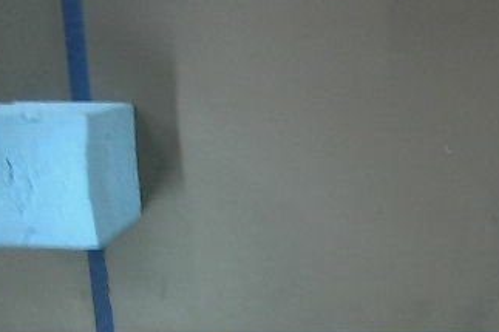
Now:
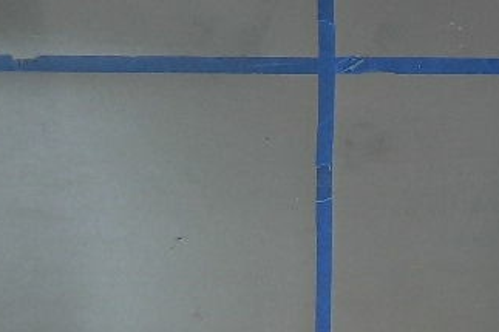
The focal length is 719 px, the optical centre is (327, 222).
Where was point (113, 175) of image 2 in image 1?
out of view
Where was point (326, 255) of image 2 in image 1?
out of view
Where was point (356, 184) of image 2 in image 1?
out of view
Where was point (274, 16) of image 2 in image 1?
out of view
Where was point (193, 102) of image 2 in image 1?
out of view
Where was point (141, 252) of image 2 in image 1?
out of view
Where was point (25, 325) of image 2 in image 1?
out of view
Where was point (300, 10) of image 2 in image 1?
out of view
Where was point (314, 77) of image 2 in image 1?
out of view
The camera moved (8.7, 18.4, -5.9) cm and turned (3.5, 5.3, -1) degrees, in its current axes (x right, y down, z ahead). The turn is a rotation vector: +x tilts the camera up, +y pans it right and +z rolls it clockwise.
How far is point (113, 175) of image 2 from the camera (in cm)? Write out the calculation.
Match in image 1: out of view, so can't triangulate
Estimated depth ≈ 45.2 cm
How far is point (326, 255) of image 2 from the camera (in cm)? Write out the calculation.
Match in image 1: out of view, so can't triangulate
Estimated depth ≈ 46.6 cm
